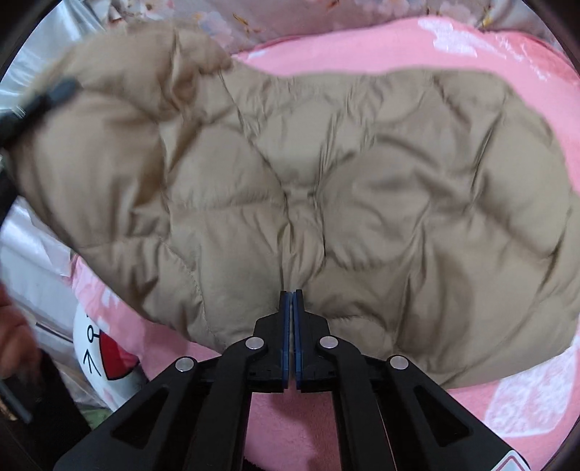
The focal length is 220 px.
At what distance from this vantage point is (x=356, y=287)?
5.23 inches

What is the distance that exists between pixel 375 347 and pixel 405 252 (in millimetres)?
62

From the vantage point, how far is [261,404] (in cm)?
14.1

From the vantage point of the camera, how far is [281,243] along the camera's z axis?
143 millimetres

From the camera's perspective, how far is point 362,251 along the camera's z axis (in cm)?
13.6

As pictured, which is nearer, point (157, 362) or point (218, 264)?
point (218, 264)

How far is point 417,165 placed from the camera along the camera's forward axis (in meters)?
0.140

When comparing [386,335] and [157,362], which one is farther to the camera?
[157,362]

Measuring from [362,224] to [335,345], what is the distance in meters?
0.088

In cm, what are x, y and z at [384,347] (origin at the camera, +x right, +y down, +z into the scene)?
(5.9, 6.6, 12.2)

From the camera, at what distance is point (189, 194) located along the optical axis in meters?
0.144

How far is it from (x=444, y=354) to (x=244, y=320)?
0.420 feet

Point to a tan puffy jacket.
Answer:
(326, 188)

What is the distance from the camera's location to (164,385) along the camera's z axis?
51mm

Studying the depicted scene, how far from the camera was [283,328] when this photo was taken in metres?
0.087

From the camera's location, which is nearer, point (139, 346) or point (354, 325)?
point (354, 325)

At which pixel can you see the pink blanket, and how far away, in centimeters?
(290,428), 12.5 centimeters

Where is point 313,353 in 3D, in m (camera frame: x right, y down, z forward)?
(0.008, 0.039, 0.073)

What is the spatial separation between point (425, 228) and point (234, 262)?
0.126 metres
